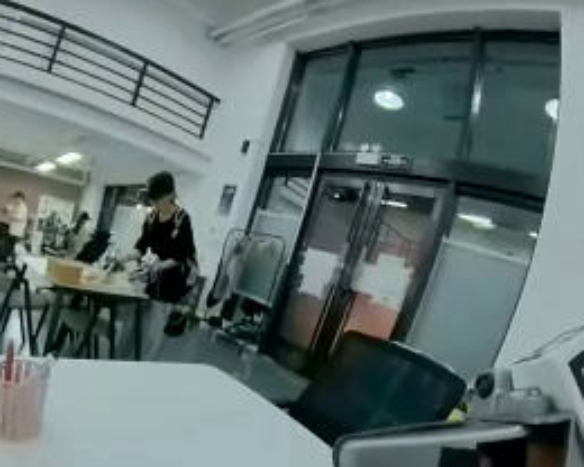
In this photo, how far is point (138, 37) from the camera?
4.795m

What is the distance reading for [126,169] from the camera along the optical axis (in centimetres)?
597.6

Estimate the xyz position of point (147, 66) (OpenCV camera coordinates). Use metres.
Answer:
(-1.989, -2.657, 4.922)

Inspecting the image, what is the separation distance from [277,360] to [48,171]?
569.6 cm

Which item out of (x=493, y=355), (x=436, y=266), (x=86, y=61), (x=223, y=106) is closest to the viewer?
(x=493, y=355)

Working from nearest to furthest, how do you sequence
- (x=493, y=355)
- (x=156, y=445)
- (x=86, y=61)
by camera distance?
(x=156, y=445)
(x=493, y=355)
(x=86, y=61)

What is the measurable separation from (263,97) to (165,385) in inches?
208.93

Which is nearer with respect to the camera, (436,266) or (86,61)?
(436,266)

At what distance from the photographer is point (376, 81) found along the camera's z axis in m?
4.851

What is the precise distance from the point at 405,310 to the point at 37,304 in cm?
343.7

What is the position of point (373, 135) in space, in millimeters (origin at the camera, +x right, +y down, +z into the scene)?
(1043, -1242, 4613)

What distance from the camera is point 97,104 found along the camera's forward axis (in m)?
4.221

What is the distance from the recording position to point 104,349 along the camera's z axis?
2.384 metres

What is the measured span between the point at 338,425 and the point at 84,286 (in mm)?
1462

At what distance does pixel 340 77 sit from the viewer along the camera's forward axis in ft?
17.197

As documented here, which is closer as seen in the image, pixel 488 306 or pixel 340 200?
pixel 488 306

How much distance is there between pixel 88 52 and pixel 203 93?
193.1 centimetres

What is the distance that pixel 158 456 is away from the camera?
0.421 m

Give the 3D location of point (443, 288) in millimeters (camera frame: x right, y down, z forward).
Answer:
(1553, 486, 3522)

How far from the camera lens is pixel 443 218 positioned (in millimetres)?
3708

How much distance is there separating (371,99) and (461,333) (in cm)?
313.2

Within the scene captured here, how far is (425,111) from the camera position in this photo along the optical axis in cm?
430.2

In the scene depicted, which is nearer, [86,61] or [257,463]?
[257,463]
